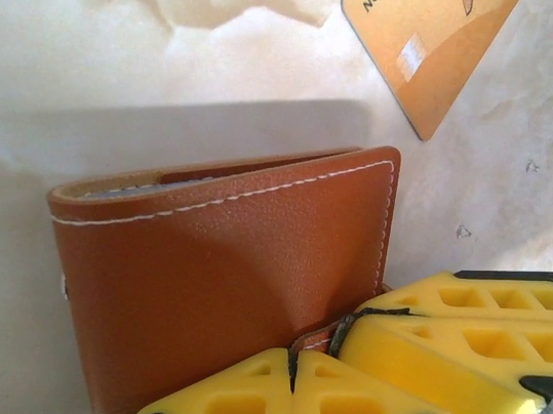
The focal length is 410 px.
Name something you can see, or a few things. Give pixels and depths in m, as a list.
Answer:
- orange-tan card [432, 38]: 0.112 m
- card holder [225, 273]: 0.074 m

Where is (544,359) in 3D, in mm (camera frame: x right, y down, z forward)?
(58, 33, 84)

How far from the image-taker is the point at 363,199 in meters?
0.091

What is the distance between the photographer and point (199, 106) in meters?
0.080

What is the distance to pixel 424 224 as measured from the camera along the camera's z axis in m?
0.139

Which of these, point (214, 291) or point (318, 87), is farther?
point (318, 87)

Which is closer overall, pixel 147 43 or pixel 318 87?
pixel 147 43

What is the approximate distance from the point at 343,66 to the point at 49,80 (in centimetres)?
6.3

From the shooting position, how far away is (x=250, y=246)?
7.6 centimetres

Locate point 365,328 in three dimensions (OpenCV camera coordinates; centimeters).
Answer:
(2.1, 2.8, 9.2)

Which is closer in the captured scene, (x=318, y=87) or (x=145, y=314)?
(x=145, y=314)

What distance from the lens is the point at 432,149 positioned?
12.8 centimetres

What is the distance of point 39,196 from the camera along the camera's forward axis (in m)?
0.068

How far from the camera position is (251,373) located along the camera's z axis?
7.8 centimetres

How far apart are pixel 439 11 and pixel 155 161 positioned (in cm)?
8.8

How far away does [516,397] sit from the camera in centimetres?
6.8

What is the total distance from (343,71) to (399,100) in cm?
2.4

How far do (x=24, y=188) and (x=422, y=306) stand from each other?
8.7 cm
